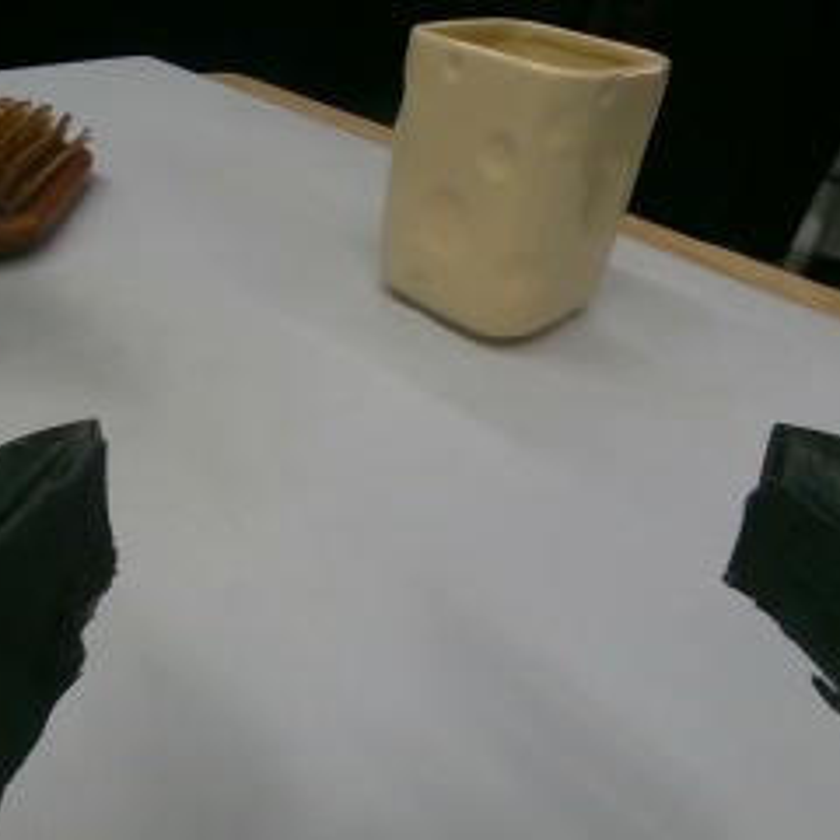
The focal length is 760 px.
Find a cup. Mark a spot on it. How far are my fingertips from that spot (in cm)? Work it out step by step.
Where the fingertips would meet: pixel (408, 463), depth ≈ 11.2 cm
Cup: pixel (533, 96), depth ≈ 26.0 cm
Forward = object depth − fingertip depth = 26.0 − 11.2 = 14.8 cm
Right of the fingertips ≈ 5.5 cm
Down from the fingertips ≈ -11.7 cm
Distance = √(forward² + right² + down²) = √(14.8² + 5.5² + (-11.7)²) = 19.7 cm
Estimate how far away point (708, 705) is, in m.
0.189
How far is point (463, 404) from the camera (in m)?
0.285
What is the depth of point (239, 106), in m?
0.572
